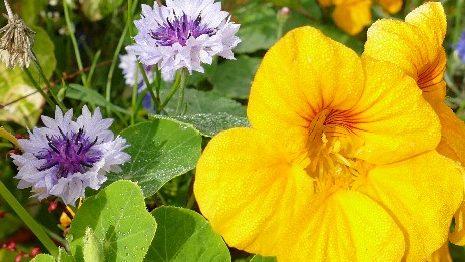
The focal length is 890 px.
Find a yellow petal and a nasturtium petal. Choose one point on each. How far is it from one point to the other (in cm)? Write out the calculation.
Yellow petal: pixel (246, 189), depth ≈ 19.8 cm
Nasturtium petal: pixel (341, 250), depth ≈ 20.4 cm
Offset across the image ≈ 2.6 cm
Depth offset = 20.4 - 19.8 = 0.6 cm
Straight-line distance = √(offset across the image² + depth offset²) = √(2.6² + 0.6²) = 2.7 cm
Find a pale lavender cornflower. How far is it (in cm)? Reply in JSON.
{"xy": [69, 155], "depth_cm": 22.7}
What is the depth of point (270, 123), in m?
0.201
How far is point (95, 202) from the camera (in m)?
0.224
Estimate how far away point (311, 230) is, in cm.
20.5
